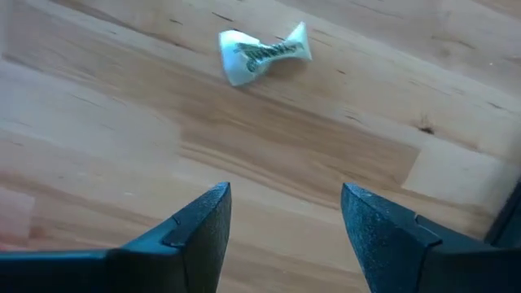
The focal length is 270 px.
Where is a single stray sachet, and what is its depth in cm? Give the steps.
Position in the image: (262, 52)
Opposite edges: (221, 60), (308, 45)
Size in pixels = √((308 − 221)² + (60 − 45)²) = 88 px
Real size ≈ 5.6 cm
Distance from the camera = focal length × real size ÷ size in pixels = 270 × 5.6 ÷ 88 = 17.2 cm
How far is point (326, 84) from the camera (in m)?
0.183
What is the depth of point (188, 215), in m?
0.076
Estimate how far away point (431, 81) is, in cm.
18.7
